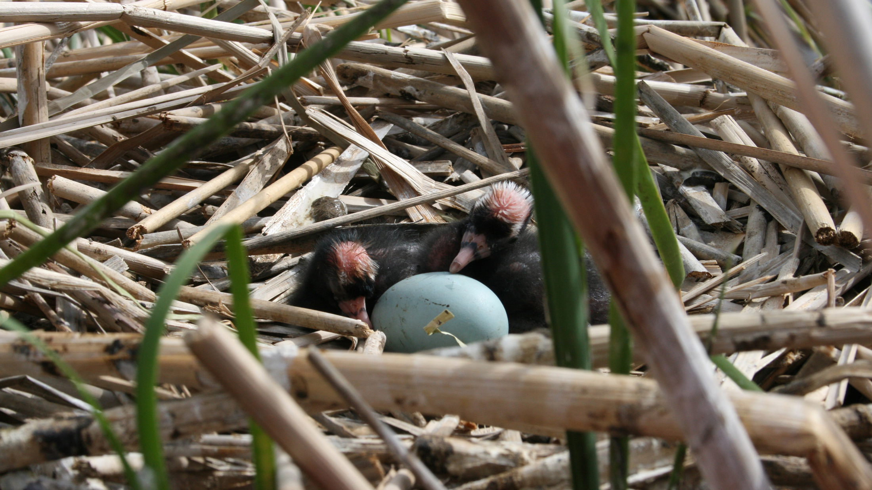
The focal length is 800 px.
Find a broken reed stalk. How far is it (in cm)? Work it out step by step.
Location: (743, 74)
Opposite edges: (642, 34), (861, 131)
Apparent size = √((861 - 642)² + (131 - 34)²) = 240 px
Actual size ≈ 10.3 cm
Distance from the camera = focal length × actual size / apparent size = 800 × 10.3 / 240 = 34.3 cm
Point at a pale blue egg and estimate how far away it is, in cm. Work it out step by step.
Location: (430, 304)
Opposite edges: (372, 316), (505, 309)
Apparent size = √((505 - 372)² + (316 - 309)²) = 133 px
Actual size ≈ 4.9 cm
Distance from the camera = focal length × actual size / apparent size = 800 × 4.9 / 133 = 29.5 cm
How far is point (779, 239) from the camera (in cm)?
33.8
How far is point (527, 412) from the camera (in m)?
0.163
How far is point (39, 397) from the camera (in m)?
0.214
